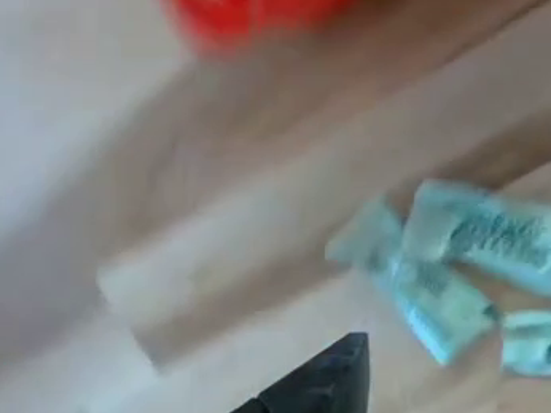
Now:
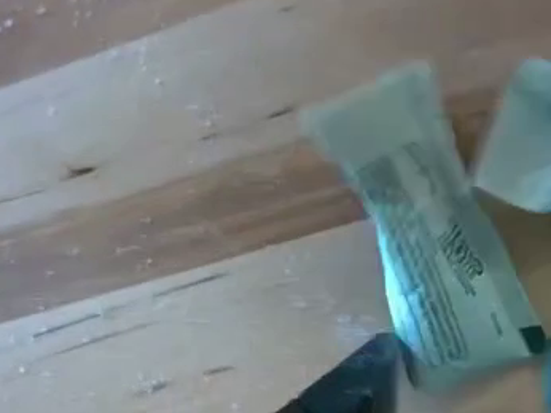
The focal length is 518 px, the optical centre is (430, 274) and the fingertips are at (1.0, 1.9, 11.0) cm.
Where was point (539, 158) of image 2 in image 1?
[437, 234]
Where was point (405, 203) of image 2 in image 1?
[388, 268]
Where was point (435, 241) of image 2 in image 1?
[411, 281]
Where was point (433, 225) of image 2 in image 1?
[406, 274]
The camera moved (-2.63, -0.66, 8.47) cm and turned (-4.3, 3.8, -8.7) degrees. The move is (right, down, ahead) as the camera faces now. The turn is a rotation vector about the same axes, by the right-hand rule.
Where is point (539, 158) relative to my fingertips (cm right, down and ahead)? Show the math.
Match in image 1: (437, 234)
Lens distortion: small
With the camera's turn undone = (437, 234) rotated by (4.3, -3.8, 8.7) degrees = (412, 194)
Shift in x = 412 − 539 = -127 px
Pixels from centre = 412 − 430 = -18 px
Depth = (focal length × move right − pixels from centre × move ahead) / shift = (518 × (-2.63) − (-18) × 8.47) / (-127) = (-1362.34 − (-152.46)) / (-127) = -1209.88 / (-127) = 9.5 cm
Right of the camera = (x − centre x) × depth / focal length = (539 − 430) × 9.5 / 518 = 2.0 cm
Down from the camera = (y − centre y) × depth / focal length = (158 − 274) × 9.5 / 518 = -2.1 cm
From the fingertips = (right, down, depth) − fingertips = (2.0, -2.1, 9.5) − (1.0, 1.9, 11.0) = (1.0, -4.0, -1.5) cm
If I closed now, would that point be between the fingertips? no
